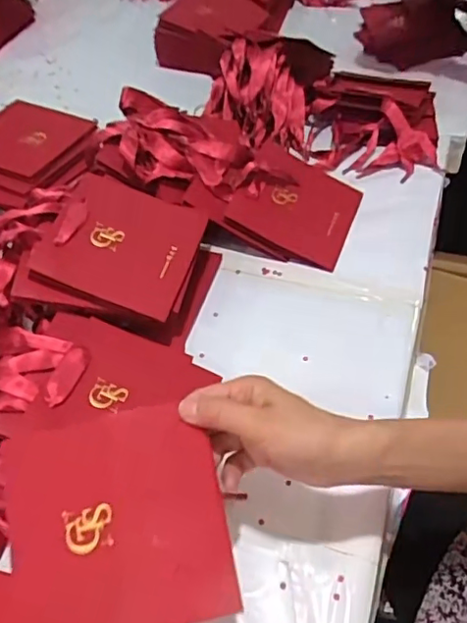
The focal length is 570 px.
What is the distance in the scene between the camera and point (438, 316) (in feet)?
3.192

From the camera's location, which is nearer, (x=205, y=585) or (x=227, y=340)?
(x=205, y=585)

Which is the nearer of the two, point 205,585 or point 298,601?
point 205,585

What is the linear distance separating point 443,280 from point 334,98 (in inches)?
13.23

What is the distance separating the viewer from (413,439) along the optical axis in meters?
0.383

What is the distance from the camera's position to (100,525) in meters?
0.370

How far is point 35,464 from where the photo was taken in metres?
0.386

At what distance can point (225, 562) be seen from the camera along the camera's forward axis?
359 millimetres

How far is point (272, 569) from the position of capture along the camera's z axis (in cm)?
44.8

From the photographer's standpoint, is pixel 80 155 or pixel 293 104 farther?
pixel 293 104

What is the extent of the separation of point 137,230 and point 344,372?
0.255 m

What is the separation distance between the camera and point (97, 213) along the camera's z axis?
1.945 ft

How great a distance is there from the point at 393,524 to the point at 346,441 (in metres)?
0.169

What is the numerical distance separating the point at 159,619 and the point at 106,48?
0.952m

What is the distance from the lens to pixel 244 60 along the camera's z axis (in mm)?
773

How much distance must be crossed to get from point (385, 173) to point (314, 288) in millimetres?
208

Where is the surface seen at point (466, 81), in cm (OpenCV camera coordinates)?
(35.7, -35.2, 88.3)

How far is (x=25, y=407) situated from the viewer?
47.8 centimetres

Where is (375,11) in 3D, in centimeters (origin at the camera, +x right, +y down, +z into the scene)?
(25.3, -53.5, 103.0)

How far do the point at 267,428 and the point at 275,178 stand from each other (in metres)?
0.383

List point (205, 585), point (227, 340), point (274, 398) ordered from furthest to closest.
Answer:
point (227, 340) → point (274, 398) → point (205, 585)

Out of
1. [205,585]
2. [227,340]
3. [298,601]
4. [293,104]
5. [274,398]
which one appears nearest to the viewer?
[205,585]

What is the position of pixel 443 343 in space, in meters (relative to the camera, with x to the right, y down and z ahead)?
(0.372, 0.058, 1.007)
